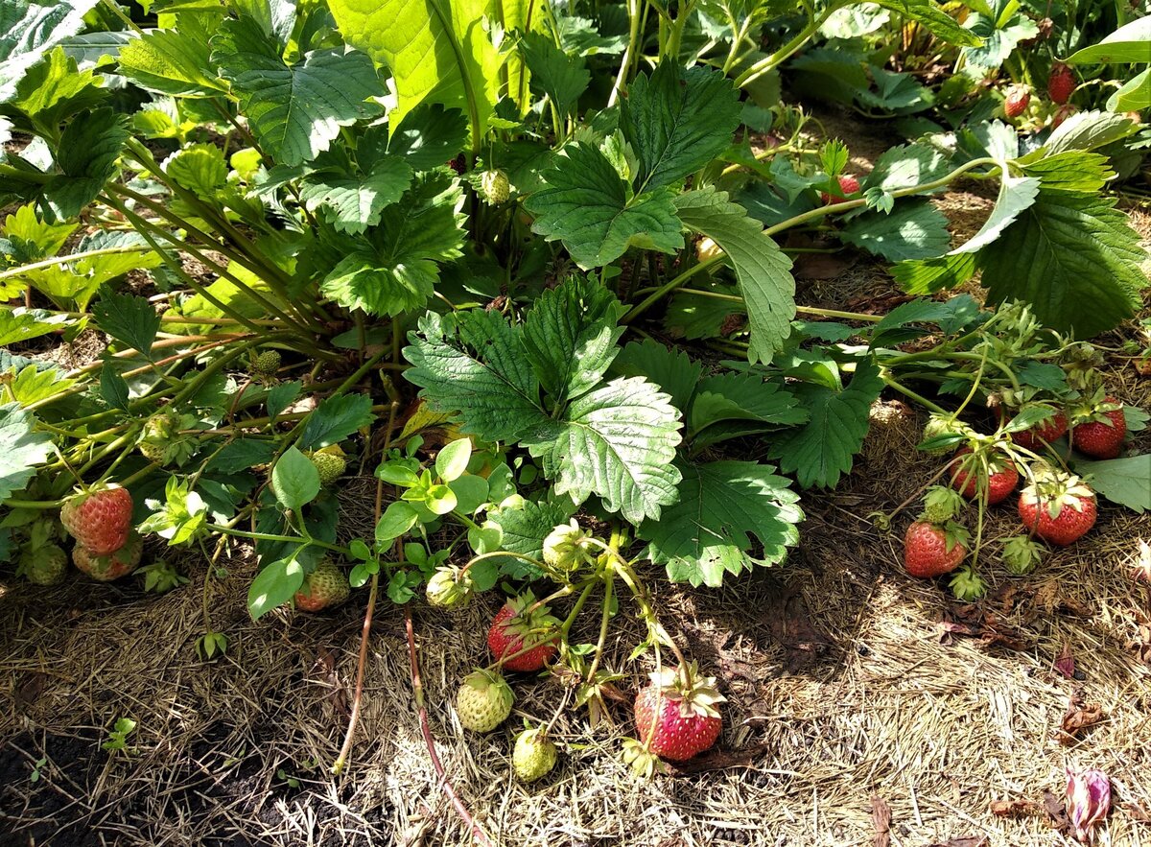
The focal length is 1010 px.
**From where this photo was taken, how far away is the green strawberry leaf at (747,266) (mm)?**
410 mm or so.

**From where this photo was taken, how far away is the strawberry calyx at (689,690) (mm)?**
375 mm or so.

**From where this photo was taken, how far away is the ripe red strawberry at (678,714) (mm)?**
374 mm or so.

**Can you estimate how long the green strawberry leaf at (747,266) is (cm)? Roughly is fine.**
It measures roughly 7 cm.

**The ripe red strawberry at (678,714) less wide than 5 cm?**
yes

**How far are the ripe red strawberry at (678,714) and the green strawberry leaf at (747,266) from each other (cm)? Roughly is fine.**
Straight line: 18 cm.

